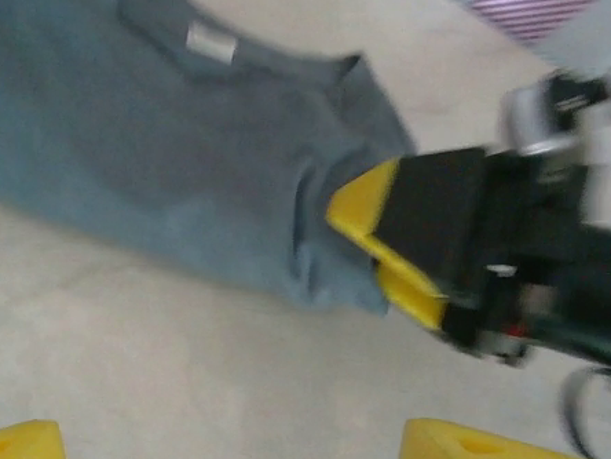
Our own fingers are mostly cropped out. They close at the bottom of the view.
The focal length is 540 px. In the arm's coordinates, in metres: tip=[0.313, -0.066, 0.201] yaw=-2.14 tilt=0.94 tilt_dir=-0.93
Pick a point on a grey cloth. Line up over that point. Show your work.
Grey cloth: pixel (62, 94)
Spot straight below the gripper: (67, 458)
Offset right in the picture ≈ -0.027 m
Offset up in the picture ≈ 0.179 m
Picture right, in the arm's axes = (cos(yaw), sin(yaw)) = (cos(-2.14), sin(-2.14)) = (-0.539, -0.842)
Picture up, in the arm's axes = (-sin(yaw), cos(yaw)) = (0.842, -0.539)
Move = offset right × picture right + offset up × picture up = -0.027 × (-0.539, -0.842) + 0.179 × (0.842, -0.539) = (0.165, -0.074) m
Goal = tip + move = (0.313, -0.066) + (0.165, -0.074) = (0.478, -0.140) m
Distance to move = √(0.165² + (-0.074)²) = 0.181 m
Lined up before moving (within 0.02 m)? 0.181 ≥ 0.02, so no
